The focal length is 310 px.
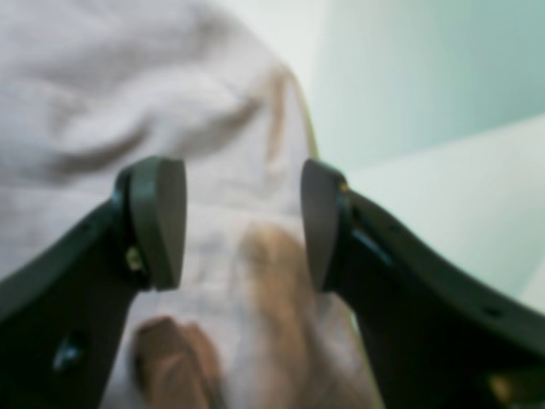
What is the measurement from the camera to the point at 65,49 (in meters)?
0.162

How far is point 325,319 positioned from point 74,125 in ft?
0.547

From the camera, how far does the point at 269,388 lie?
0.153 metres

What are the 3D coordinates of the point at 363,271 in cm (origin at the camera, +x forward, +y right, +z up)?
(8.2, 2.3, -1.7)

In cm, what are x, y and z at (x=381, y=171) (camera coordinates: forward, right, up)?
(16.9, 5.6, 1.7)

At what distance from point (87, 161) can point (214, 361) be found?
4.86 inches

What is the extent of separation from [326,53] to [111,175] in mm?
134

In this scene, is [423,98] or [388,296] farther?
[423,98]

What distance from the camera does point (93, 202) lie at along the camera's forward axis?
0.156 m

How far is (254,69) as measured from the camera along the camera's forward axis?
170 millimetres

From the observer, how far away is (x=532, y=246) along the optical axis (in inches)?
6.69

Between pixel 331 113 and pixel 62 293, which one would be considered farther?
pixel 331 113

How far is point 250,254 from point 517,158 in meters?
0.149

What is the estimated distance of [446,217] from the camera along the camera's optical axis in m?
0.169

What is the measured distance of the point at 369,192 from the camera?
0.167 m

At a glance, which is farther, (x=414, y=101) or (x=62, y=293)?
(x=414, y=101)

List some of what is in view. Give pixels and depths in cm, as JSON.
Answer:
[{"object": "t-shirt", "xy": [49, 113], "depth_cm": 15.8}]

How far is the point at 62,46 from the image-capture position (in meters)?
0.162
